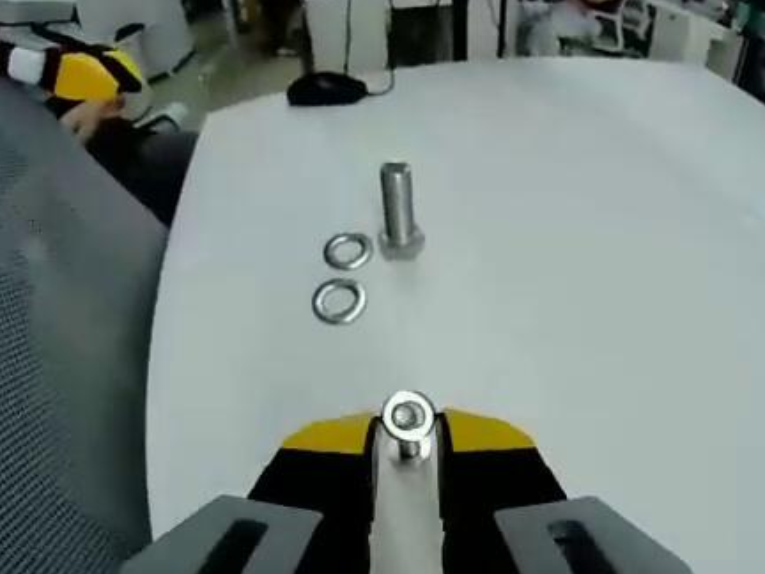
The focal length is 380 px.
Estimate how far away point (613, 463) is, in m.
0.148
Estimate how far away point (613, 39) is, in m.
1.844
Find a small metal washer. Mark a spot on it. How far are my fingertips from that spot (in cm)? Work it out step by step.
Where the fingertips would meet: pixel (425, 398), depth: about 12.8 cm
Small metal washer: pixel (339, 240), depth: about 27.8 cm
Forward = object depth - fingertip depth = 27.8 - 12.8 = 15.0 cm
Right of the fingertips: about -5.2 cm
Down from the fingertips: about -6.0 cm
Total distance = sqrt(forward^2 + right^2 + down^2) = sqrt(15.0^2 + (-5.2)^2 + (-6.0)^2) = 17.0 cm
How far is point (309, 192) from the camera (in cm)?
32.8
